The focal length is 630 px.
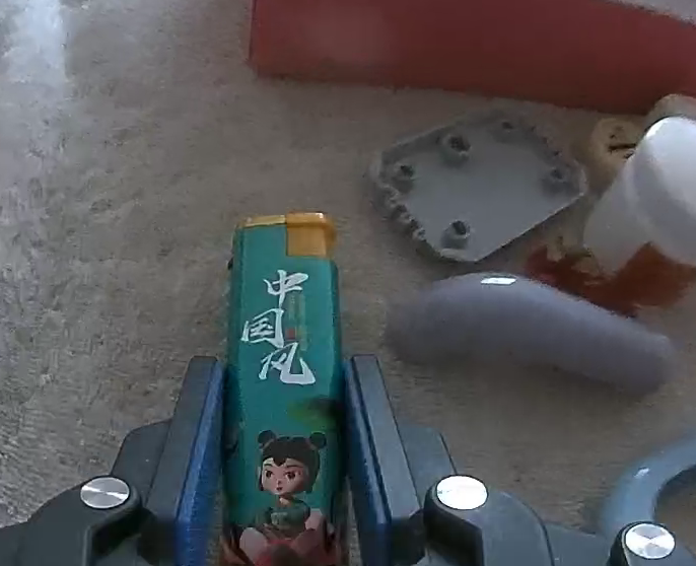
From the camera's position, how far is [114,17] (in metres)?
0.205

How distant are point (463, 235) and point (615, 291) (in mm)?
48

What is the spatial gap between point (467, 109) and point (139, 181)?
4.45 inches

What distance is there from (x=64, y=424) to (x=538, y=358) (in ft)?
0.363

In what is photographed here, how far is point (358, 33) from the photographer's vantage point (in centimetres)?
18.6

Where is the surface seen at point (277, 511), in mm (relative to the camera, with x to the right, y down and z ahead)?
(-12, 41, 106)

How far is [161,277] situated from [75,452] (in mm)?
50

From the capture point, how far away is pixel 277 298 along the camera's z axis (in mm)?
125

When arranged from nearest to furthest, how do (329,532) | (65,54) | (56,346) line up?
(329,532) < (56,346) < (65,54)

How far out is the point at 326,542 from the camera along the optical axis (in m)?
0.105

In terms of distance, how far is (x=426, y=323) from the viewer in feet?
0.473

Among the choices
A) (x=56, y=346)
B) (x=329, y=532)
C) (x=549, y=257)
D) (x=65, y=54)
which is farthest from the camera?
(x=65, y=54)

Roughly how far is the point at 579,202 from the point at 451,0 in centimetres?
7.6

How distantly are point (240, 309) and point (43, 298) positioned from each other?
0.055m

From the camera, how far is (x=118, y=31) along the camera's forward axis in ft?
0.656

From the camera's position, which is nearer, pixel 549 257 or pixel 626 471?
pixel 626 471

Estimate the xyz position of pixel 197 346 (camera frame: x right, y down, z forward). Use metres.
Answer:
(-0.035, 0.015, 0.144)

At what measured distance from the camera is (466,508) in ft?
0.264

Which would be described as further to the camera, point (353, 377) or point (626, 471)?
point (626, 471)

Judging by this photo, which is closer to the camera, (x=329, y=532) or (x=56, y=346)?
(x=329, y=532)

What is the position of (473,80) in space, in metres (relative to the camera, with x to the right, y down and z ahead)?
(0.044, -0.069, 0.205)

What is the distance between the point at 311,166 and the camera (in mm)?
182

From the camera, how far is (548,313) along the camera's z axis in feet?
0.469
